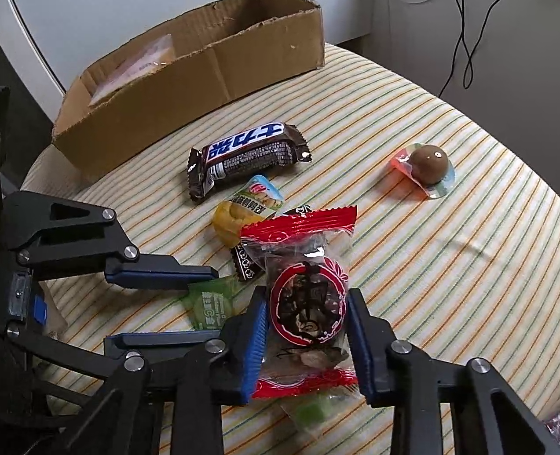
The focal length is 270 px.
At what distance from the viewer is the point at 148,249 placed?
16.1cm

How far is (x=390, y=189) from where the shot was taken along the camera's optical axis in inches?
5.99

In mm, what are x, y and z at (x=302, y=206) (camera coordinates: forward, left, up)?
(157, -13, 12)

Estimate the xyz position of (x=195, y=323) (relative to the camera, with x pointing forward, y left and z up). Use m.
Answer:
(0.134, 0.046, -0.051)

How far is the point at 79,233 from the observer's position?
113 millimetres

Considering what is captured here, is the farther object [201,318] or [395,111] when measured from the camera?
[395,111]

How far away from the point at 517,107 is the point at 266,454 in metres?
0.58

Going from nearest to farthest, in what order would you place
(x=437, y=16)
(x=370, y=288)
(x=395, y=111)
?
(x=370, y=288) < (x=395, y=111) < (x=437, y=16)

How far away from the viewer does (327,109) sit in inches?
7.57

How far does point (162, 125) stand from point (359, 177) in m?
0.16

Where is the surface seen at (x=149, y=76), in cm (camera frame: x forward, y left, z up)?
(15.6, 9.6, 10.7)

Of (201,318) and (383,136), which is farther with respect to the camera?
(383,136)

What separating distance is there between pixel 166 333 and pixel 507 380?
173 millimetres

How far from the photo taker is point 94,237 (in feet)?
0.40

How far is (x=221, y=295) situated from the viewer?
13.7cm

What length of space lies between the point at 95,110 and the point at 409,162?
220 mm

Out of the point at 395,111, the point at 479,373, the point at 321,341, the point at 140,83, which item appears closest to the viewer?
the point at 479,373

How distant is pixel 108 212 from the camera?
0.421 ft

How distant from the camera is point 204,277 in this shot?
137 millimetres

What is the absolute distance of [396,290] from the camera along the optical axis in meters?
0.13

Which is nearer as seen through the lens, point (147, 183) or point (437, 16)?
point (147, 183)

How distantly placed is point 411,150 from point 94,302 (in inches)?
9.27

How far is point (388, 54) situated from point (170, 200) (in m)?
0.60
